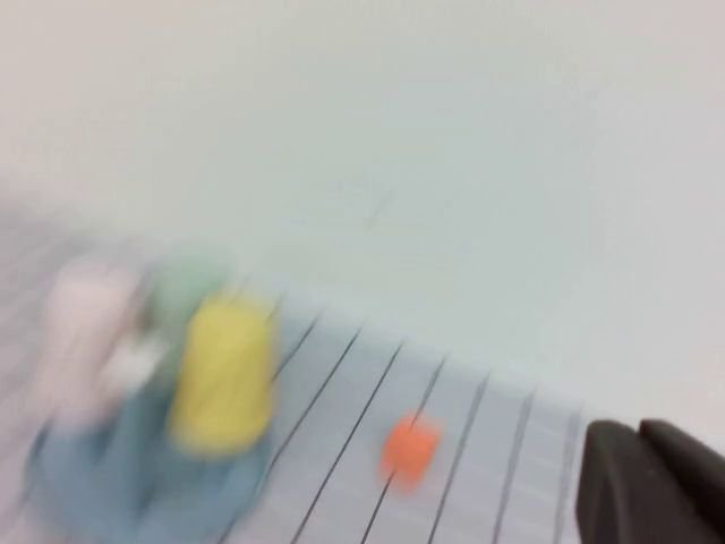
What's the depth of pixel (337,48) in this frame? Measure in meters.
Answer: roughly 0.550 m
Depth estimate for pixel (497,464), please. Measure in meters.
Answer: roughly 0.568 m
I need the actual distance from pixel (337,48) to pixel (457,181), not the on-screen one. Measure in meters.
Answer: roughly 0.145 m
Is it more than 0.74 m from the camera to pixel (557,22)? Reply YES or NO.
Answer: NO
What's the depth of pixel (613,183) in this frame? Measure in meters.
Answer: roughly 0.525 m
please estimate depth for pixel (569,30)
Measure in meters.
Answer: roughly 0.484 m
